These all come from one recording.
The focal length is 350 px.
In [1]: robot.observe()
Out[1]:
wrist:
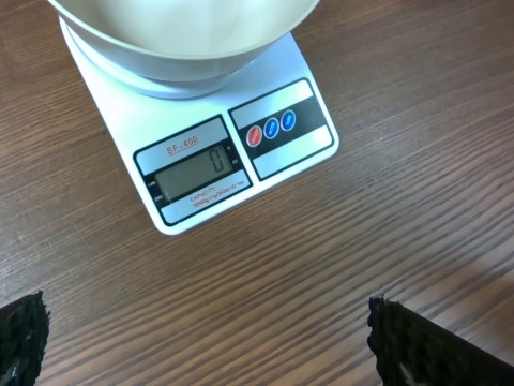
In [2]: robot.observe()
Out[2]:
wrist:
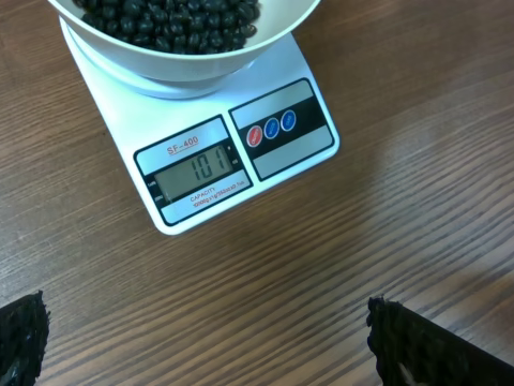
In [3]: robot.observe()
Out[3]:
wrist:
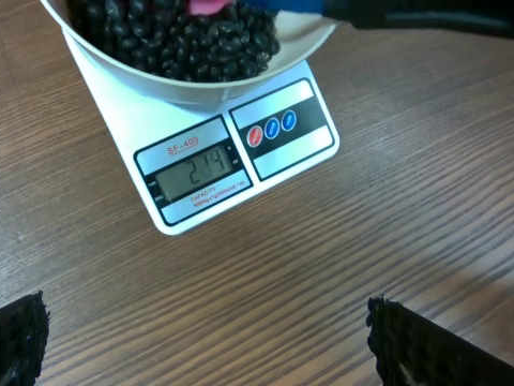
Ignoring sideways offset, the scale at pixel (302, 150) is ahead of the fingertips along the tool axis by 7 in.
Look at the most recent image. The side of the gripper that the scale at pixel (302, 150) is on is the right.
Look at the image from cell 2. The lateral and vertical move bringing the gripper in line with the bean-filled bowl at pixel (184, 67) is 1 in to the left and 2 in up.
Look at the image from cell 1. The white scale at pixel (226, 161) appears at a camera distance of 10 in.
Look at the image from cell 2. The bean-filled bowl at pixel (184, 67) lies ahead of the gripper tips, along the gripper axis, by 4 in.
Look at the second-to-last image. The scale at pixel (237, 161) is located 6 in from the end effector's fingertips.
